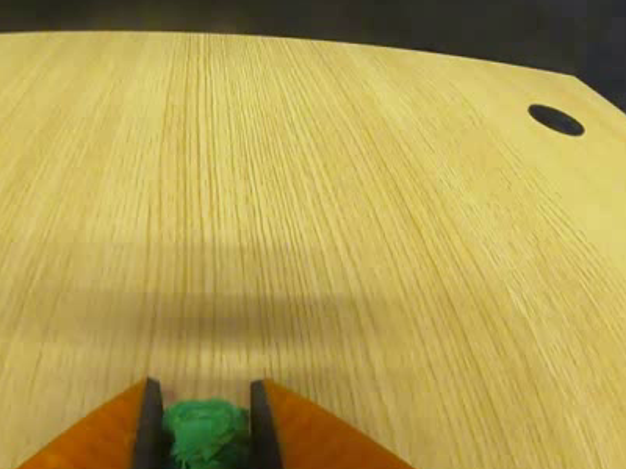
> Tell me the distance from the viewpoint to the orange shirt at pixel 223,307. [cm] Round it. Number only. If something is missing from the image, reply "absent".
absent
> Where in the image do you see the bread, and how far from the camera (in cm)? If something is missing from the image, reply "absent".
absent
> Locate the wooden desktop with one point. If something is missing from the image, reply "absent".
279,210
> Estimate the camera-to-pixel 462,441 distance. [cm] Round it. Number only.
17
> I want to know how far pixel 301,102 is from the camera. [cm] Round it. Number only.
36
